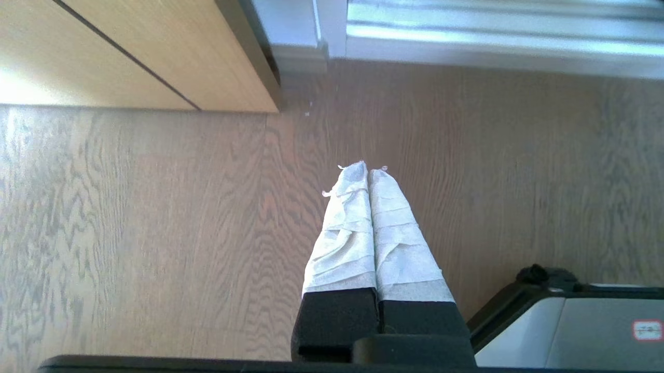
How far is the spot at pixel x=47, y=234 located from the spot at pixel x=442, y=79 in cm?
~85.5 cm

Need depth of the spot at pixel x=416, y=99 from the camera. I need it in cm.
~68.2 cm

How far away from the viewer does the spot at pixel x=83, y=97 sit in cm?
~61.3 cm

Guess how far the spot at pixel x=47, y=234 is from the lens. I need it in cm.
~67.5 cm

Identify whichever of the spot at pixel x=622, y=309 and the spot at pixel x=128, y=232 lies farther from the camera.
The spot at pixel x=128, y=232

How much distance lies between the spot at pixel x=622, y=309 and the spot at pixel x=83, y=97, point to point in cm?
~87.7 cm

